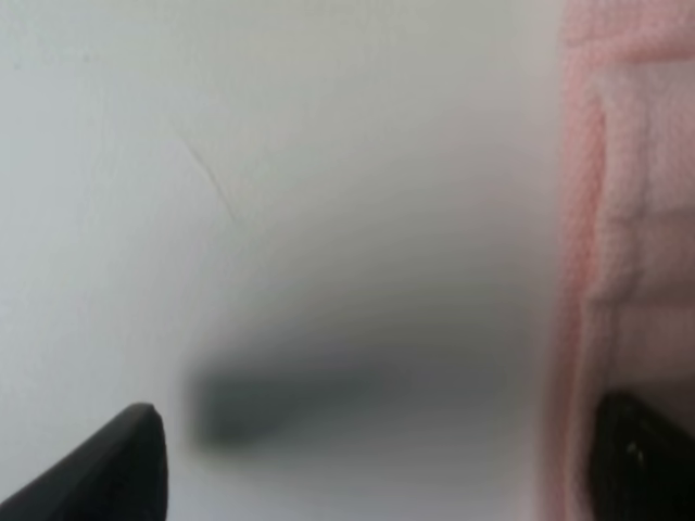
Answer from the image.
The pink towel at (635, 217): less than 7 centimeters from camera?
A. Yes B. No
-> B
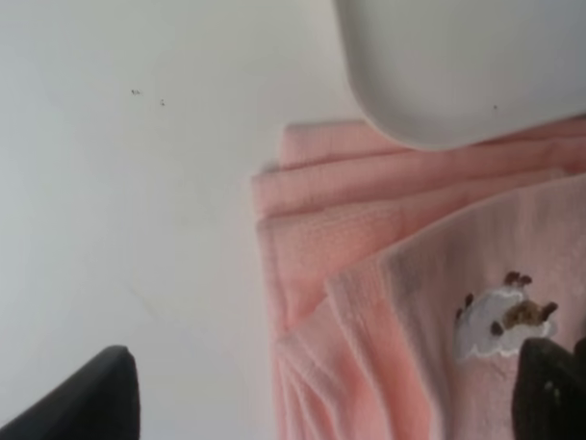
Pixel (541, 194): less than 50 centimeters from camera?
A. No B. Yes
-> B
